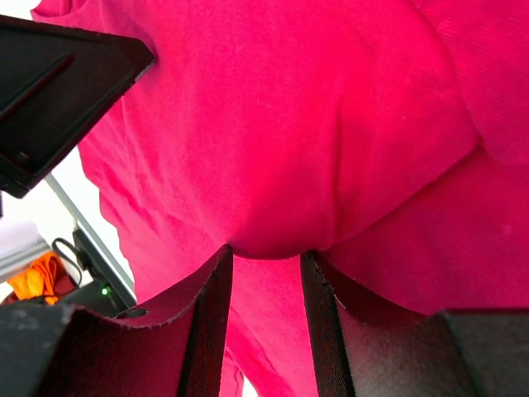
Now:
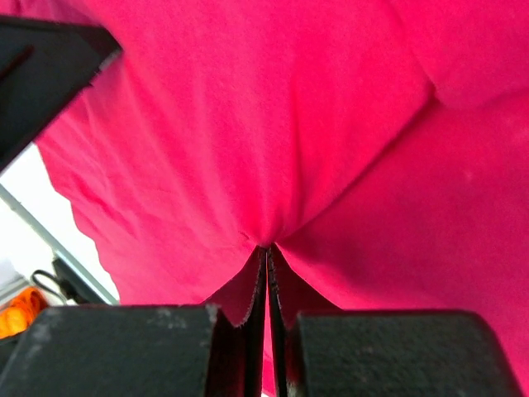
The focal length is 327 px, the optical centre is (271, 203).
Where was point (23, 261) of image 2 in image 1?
[46, 227]
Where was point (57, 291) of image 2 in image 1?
[74, 261]
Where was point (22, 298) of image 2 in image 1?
[42, 261]
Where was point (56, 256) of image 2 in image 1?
[77, 227]
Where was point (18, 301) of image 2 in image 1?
[38, 264]
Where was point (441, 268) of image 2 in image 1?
hidden
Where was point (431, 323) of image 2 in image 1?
on the gripper
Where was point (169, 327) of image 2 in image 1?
on the gripper
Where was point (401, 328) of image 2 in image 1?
on the gripper
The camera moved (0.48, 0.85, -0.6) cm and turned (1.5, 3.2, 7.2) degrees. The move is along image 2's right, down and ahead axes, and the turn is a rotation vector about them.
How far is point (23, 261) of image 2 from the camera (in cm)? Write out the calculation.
Match in image 1: (46, 227)
Lens distortion: small
With the camera's turn undone = (46, 227) rotated by (-1.5, -3.2, -7.2) degrees = (23, 267)
Disparity in y = 267 - 261 = 6 px, too small to triangulate
Depth by eye: about 56.8 cm
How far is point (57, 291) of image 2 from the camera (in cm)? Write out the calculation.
Match in image 1: (74, 261)
Lens distortion: small
With the camera's turn undone = (74, 261) rotated by (-1.5, -3.2, -7.2) degrees = (57, 299)
Disparity in y = 299 - 291 = 8 px, too small to triangulate
Depth by eye: about 44.6 cm
